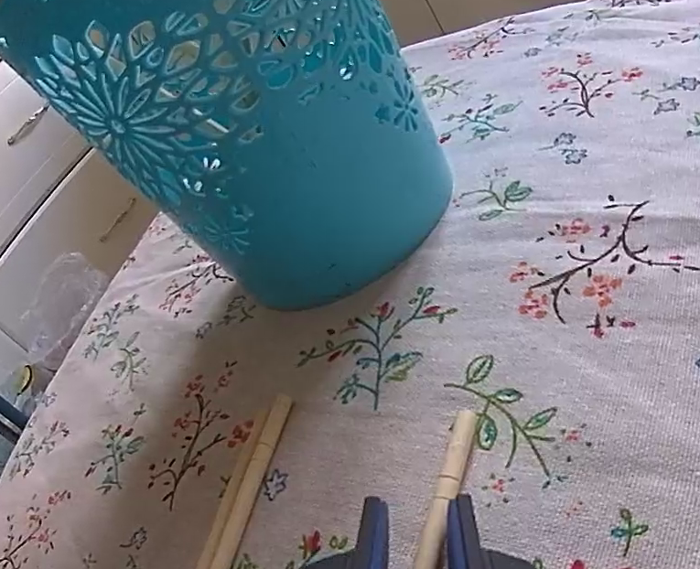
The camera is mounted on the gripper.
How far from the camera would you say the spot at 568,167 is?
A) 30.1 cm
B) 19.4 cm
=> B) 19.4 cm
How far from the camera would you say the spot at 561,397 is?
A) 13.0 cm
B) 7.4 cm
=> A) 13.0 cm
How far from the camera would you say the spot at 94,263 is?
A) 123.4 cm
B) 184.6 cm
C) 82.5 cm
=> A) 123.4 cm
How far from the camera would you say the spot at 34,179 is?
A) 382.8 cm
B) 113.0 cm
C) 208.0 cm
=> B) 113.0 cm
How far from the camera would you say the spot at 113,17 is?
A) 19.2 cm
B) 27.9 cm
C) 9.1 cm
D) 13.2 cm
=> D) 13.2 cm
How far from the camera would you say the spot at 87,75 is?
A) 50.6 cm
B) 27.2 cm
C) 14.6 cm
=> C) 14.6 cm
